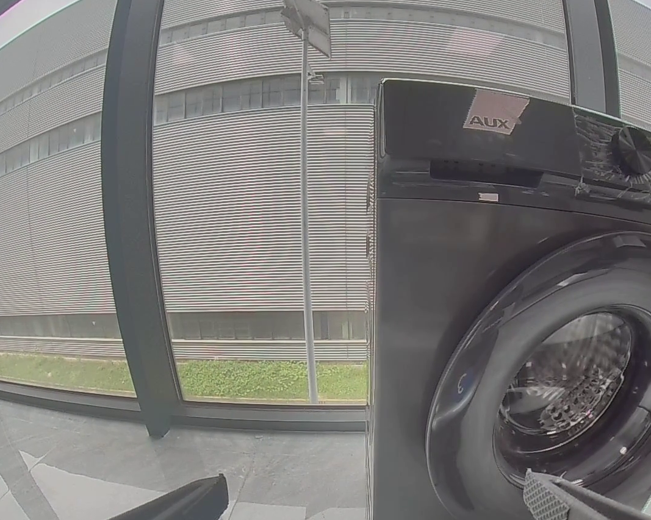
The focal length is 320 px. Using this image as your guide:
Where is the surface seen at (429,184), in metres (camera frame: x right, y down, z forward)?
(0.099, -0.076, 0.300)

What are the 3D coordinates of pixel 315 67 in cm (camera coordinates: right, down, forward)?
(-4.4, -60.0, 93.6)

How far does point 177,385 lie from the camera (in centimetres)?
109.4

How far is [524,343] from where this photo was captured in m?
0.287

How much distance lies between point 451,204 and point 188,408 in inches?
46.41

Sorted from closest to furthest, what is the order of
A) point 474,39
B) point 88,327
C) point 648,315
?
point 648,315, point 474,39, point 88,327

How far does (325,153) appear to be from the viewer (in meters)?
0.965

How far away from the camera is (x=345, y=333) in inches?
40.27

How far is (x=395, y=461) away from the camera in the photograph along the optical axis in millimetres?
339

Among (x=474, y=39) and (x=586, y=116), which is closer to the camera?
(x=586, y=116)

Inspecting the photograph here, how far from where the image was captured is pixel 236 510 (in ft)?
2.141

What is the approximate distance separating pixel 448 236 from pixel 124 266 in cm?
95.3

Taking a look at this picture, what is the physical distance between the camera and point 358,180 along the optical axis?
96.2 centimetres

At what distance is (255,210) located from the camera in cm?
101.0

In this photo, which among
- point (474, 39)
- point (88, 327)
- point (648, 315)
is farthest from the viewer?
point (88, 327)

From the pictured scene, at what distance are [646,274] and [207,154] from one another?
1.113 metres

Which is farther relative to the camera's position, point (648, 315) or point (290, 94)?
point (290, 94)

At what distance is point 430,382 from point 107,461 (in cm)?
112.2

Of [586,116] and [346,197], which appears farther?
[346,197]

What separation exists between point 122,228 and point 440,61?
1.085 metres

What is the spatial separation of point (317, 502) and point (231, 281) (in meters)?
0.722

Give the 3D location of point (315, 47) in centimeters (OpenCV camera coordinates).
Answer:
(-4.5, -66.3, 92.1)

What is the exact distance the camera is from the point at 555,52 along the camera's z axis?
2.759 ft
